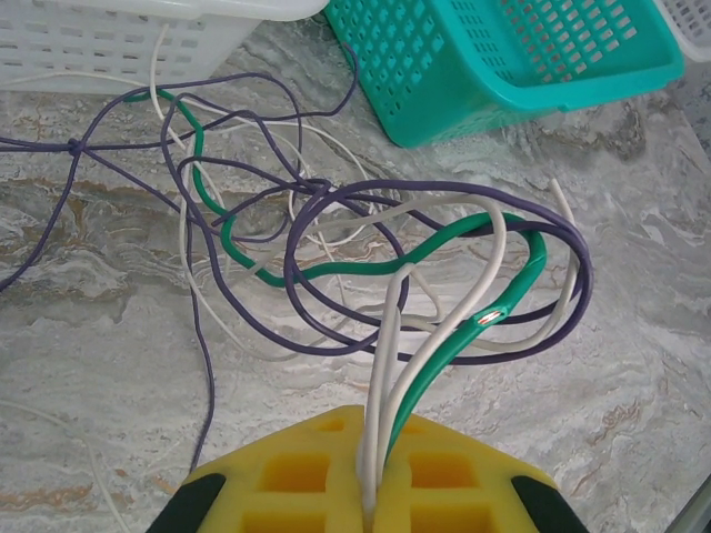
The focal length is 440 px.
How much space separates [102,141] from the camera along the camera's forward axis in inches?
8.34

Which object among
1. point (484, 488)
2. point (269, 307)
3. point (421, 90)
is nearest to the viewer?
point (484, 488)

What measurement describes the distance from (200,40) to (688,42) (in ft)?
1.260

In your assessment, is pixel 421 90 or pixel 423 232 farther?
pixel 423 232

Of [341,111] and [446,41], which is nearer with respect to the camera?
[446,41]

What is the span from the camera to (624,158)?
0.462m

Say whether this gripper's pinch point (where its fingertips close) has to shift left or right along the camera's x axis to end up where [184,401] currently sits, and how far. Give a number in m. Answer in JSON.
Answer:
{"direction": "left", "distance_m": 0.080}

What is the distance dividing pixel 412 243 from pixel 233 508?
0.781 ft

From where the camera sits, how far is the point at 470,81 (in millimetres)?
213

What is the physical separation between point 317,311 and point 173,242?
0.081 m

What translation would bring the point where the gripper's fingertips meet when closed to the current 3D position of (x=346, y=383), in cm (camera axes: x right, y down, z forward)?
(-0.9, 2.7, 14.0)

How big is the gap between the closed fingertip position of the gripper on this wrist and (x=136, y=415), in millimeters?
135

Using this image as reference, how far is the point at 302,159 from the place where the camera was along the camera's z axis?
0.265 metres

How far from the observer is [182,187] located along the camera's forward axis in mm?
220

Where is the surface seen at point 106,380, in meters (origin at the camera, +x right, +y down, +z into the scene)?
(-0.107, 0.048, 0.182)

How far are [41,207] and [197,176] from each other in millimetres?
70

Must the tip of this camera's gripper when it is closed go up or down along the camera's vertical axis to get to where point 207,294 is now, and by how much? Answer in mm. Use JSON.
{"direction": "up", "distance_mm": 21}

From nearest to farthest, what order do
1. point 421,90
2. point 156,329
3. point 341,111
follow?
1. point 156,329
2. point 421,90
3. point 341,111

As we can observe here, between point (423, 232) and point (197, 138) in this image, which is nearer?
point (197, 138)

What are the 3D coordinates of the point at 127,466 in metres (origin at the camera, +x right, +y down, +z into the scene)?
(-0.095, 0.082, 0.176)

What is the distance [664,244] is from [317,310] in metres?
0.397

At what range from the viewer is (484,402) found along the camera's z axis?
272 mm

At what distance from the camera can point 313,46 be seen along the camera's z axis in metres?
0.299

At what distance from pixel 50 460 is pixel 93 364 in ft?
0.123

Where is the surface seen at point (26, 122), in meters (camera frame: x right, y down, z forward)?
(-0.154, -0.066, 0.198)

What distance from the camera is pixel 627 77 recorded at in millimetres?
273

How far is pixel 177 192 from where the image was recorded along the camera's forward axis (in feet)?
0.728
